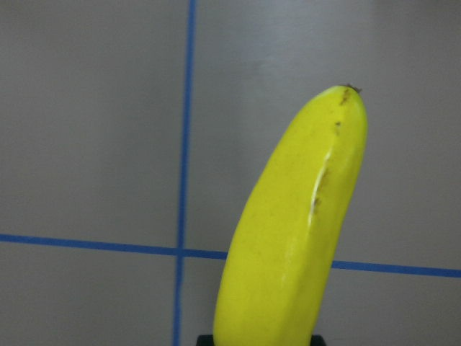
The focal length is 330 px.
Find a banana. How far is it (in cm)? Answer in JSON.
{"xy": [282, 249], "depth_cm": 12.0}
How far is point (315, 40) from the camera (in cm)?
43.9
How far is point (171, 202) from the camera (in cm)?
43.8
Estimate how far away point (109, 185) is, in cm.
44.3
